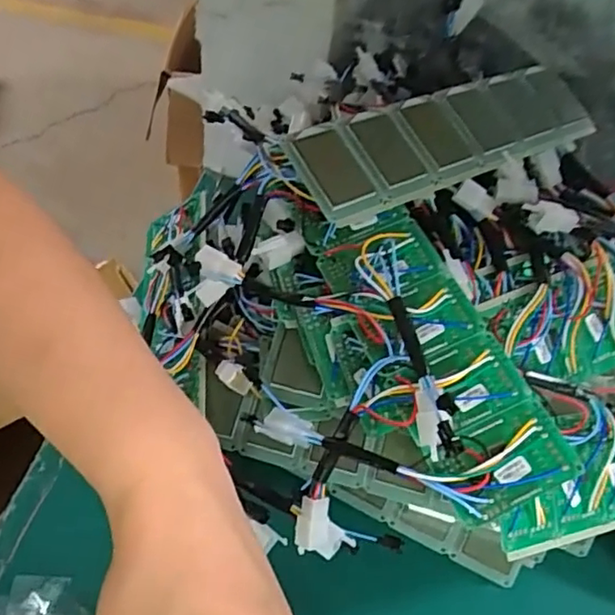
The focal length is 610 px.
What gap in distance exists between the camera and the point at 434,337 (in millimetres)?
382

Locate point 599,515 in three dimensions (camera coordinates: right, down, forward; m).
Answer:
(0.199, 0.142, 0.414)

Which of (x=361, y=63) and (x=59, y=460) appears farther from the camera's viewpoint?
(x=361, y=63)

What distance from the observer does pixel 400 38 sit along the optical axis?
1.917 ft

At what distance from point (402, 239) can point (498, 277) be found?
0.078 meters

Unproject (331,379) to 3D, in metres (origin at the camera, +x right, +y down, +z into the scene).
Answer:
(0.016, 0.048, 0.403)

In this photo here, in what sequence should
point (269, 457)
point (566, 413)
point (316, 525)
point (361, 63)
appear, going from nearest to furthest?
point (316, 525) → point (566, 413) → point (269, 457) → point (361, 63)

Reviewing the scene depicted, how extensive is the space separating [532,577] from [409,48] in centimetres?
48.6

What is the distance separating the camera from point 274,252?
0.419 metres

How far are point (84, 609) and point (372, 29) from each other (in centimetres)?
55.1

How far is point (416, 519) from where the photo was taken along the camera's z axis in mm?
452

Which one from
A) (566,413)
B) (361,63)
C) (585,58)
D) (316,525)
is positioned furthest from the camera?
(585,58)

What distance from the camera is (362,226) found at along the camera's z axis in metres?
0.425

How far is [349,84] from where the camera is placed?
1.888ft

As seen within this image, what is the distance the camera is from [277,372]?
0.428 m

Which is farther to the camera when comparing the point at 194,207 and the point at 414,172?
the point at 194,207

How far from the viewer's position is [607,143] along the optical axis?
0.755 m

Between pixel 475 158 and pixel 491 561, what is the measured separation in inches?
11.94

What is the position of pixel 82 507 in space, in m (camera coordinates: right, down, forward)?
(-0.165, 0.147, 0.445)

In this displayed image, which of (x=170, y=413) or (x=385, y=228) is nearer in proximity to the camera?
(x=170, y=413)

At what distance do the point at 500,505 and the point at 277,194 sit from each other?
254mm

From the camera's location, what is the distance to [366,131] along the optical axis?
0.446 metres

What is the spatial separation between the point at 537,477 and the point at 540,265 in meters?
0.182
